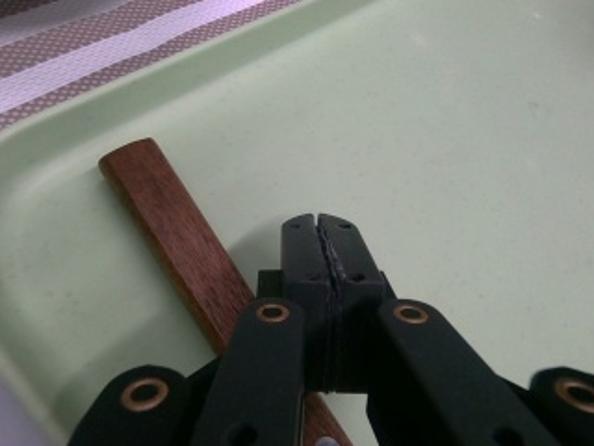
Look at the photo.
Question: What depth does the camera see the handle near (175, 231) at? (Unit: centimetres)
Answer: ~10.2 centimetres

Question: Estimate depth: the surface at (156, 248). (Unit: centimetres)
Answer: ~10.1 centimetres

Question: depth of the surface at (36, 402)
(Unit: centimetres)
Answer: ~7.5 centimetres

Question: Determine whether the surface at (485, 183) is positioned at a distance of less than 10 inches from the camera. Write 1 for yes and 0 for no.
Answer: 1

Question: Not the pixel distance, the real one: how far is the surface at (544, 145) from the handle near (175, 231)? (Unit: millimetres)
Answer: ~160 millimetres

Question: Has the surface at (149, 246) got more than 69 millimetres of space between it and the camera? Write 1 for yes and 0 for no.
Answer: 1

